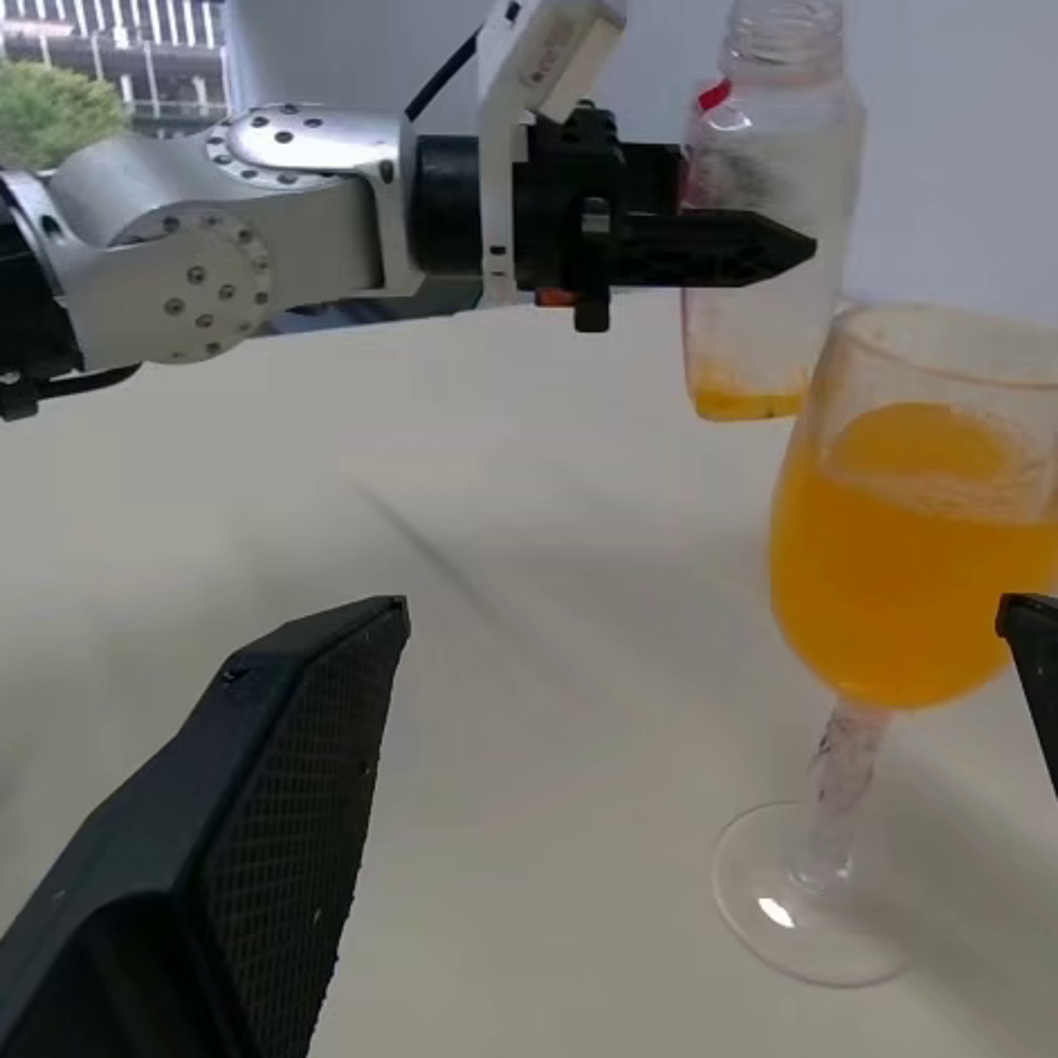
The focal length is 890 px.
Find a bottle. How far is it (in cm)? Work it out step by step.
Pixel: (769, 203)
Endpoints: (683, 206), (851, 214)
Size in pixels = √((851 - 683)² + (214 - 206)²) = 168 px
Physical size ≈ 6.1 cm
Depth = focal length × physical size / size in pixels = 890 × 6.1 / 168 = 32.3 cm
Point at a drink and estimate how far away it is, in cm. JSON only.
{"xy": [919, 560], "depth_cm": 19.4}
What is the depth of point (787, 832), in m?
0.293
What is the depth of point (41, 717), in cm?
31.5
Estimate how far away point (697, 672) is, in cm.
36.3
